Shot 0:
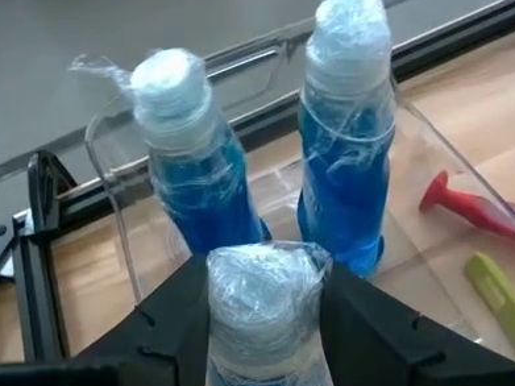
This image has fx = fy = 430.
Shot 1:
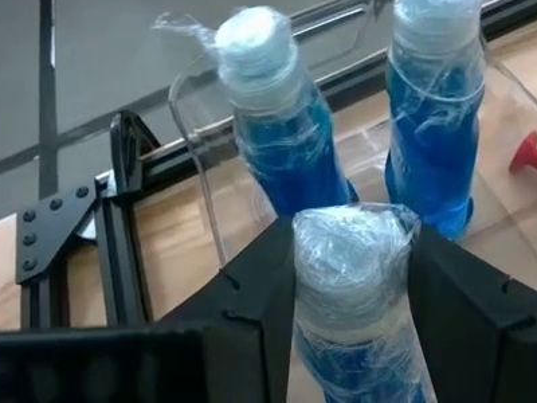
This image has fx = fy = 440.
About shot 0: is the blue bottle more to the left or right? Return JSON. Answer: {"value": "right"}
